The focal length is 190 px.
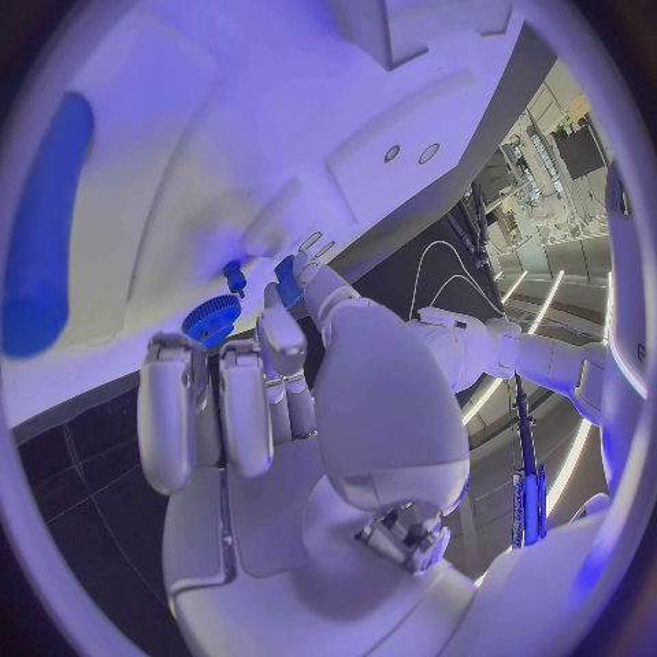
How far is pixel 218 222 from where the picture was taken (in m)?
0.08

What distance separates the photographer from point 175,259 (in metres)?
0.08

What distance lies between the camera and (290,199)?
98mm

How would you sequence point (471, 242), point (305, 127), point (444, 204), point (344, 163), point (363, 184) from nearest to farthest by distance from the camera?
point (305, 127), point (344, 163), point (363, 184), point (444, 204), point (471, 242)

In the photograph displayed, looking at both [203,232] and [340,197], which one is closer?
[203,232]

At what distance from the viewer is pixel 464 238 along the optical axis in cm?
51.9

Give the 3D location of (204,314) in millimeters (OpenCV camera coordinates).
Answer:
(-101, -10, 139)

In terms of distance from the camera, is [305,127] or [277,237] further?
[277,237]

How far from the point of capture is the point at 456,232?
53.4cm

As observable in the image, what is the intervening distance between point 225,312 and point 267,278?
0.172 feet

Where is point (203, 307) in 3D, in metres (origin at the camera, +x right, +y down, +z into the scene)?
(-0.103, -0.015, 0.139)

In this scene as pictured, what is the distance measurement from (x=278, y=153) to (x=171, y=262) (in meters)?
0.07

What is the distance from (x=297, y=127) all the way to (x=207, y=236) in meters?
0.06

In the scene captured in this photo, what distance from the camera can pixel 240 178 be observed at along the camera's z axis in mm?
68

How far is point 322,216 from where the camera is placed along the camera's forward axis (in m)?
0.14

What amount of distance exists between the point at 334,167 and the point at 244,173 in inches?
2.03

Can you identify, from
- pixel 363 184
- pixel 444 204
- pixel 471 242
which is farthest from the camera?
pixel 471 242

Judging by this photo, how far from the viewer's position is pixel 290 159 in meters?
0.08

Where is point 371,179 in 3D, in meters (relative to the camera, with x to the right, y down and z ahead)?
(0.036, -0.088, 0.117)

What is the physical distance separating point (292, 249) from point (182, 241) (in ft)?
0.29

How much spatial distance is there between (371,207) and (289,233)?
0.09m

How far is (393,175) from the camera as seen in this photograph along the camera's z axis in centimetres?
12.6
